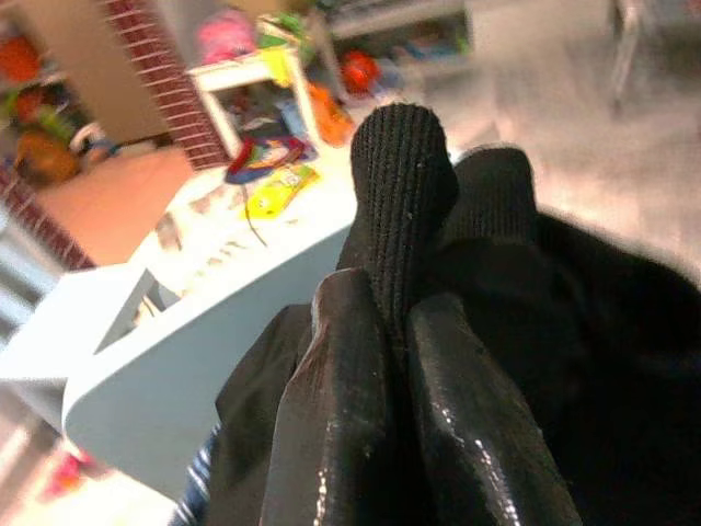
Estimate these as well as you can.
Measured from the camera, the surface at (x=278, y=191) is 148.4 centimetres away.
In this photo, of the surface at (x=463, y=399) and the surface at (x=285, y=196), the more distant one is the surface at (x=285, y=196).
From the look of it, the surface at (x=287, y=73) is 152.2 centimetres from the camera.
The black clothing at (x=399, y=175) appears at a camera distance of 8.4 centimetres.
